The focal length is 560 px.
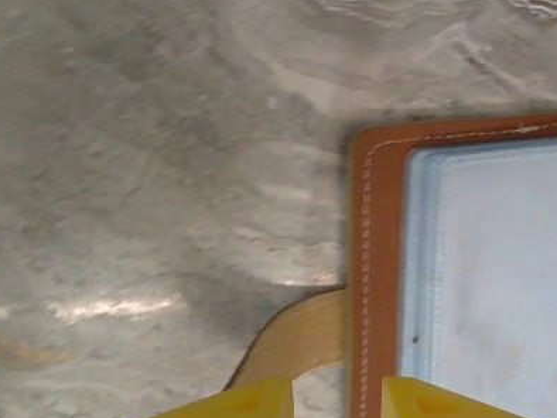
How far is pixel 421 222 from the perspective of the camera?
0.426 feet

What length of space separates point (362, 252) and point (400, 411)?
0.061 metres

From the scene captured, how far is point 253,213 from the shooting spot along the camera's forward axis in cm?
12.9

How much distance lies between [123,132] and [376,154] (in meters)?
0.055

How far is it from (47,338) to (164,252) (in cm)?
3.2

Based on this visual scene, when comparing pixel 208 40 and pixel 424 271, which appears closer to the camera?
pixel 208 40

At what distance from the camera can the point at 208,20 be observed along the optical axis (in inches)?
4.42

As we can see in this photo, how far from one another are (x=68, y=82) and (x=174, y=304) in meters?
0.054

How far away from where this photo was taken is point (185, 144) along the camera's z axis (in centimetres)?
12.0

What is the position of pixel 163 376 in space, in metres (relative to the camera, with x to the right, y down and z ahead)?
(-0.028, 0.041, 0.138)

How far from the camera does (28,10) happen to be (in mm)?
106

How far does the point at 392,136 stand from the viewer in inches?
4.92

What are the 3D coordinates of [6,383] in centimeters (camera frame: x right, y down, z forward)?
(-6.1, 3.9, 13.0)

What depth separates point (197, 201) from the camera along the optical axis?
125mm

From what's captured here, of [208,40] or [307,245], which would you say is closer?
[208,40]

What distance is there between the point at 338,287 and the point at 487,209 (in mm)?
41

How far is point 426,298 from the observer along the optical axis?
0.450 feet

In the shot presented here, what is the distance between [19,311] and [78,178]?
0.107ft

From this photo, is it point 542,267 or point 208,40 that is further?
point 542,267

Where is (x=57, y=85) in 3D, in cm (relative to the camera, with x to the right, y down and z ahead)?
(-4.3, -2.4, 11.1)

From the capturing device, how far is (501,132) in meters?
0.131
